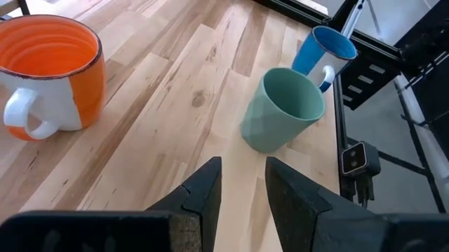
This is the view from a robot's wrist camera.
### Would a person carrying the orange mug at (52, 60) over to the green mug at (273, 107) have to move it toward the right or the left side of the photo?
Right.

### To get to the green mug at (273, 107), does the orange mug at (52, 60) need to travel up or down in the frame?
Down.

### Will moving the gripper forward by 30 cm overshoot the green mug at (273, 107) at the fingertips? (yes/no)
Yes.

